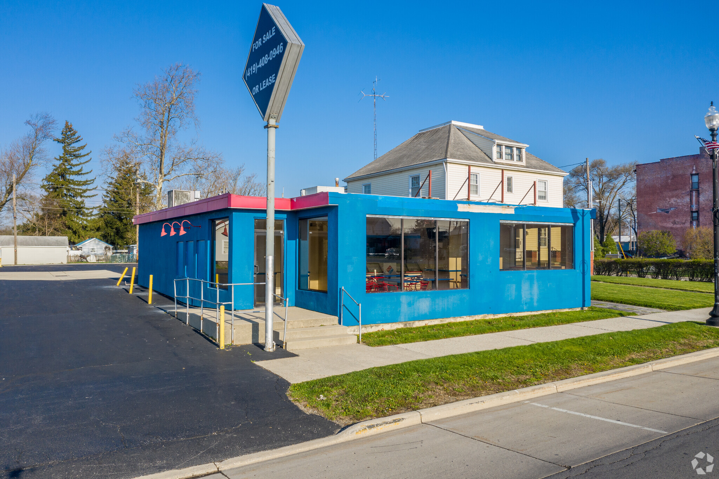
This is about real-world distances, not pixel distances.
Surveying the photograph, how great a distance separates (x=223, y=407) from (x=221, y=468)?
1.76 metres

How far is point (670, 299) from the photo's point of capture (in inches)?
787

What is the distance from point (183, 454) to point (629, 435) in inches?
203

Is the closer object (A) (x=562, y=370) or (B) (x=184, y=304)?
(A) (x=562, y=370)

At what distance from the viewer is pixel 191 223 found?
49.8 feet

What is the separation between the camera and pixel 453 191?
2930 cm

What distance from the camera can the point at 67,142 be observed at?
65125 millimetres

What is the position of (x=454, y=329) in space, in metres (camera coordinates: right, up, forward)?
(2.51, -2.38, 12.70)

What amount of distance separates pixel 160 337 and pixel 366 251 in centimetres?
532

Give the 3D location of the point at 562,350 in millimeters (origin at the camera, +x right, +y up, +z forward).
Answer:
(4337, -2370, 10242)

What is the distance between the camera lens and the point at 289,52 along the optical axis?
9.27 m

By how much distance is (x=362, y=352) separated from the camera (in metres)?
9.93

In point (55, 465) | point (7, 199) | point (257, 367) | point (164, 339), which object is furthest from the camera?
point (7, 199)

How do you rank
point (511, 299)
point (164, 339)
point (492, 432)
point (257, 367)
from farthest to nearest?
1. point (511, 299)
2. point (164, 339)
3. point (257, 367)
4. point (492, 432)

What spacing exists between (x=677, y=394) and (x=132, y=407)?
818cm

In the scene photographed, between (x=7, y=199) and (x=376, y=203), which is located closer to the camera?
(x=376, y=203)

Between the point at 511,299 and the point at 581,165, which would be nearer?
the point at 511,299

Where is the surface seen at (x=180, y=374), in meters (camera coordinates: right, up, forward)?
(-3.04, -2.29, 8.11)

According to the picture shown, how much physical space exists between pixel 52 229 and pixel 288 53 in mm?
67231

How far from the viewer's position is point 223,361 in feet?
29.6

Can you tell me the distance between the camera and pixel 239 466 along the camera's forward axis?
16.2 ft

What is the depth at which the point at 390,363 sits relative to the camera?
898 centimetres

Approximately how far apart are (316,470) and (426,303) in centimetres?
872
